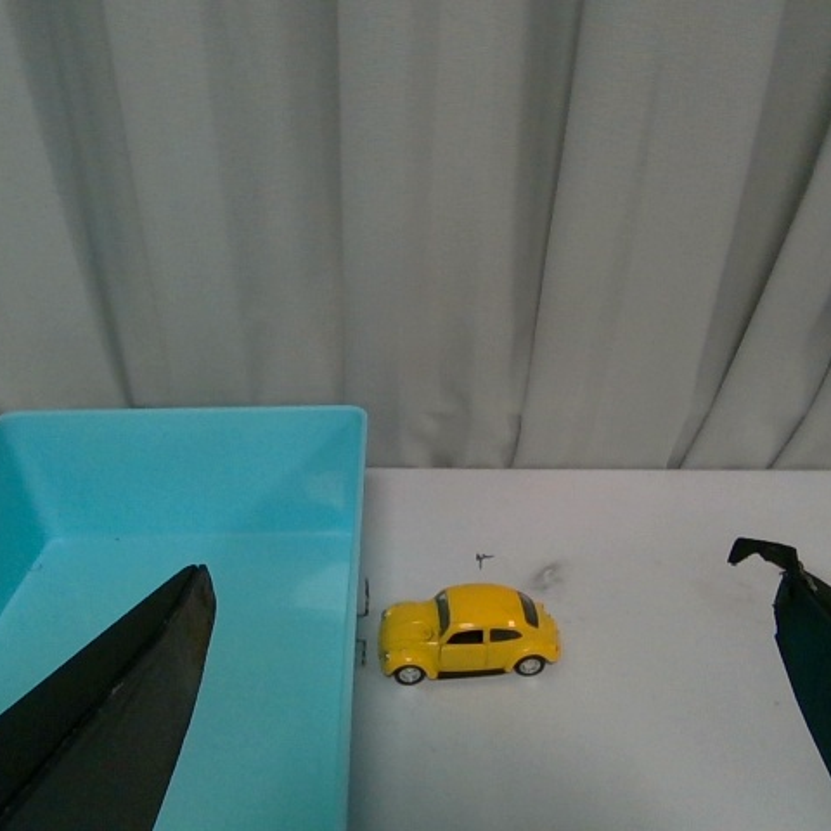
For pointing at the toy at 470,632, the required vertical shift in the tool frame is down.
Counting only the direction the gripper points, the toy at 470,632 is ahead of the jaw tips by 197 mm.
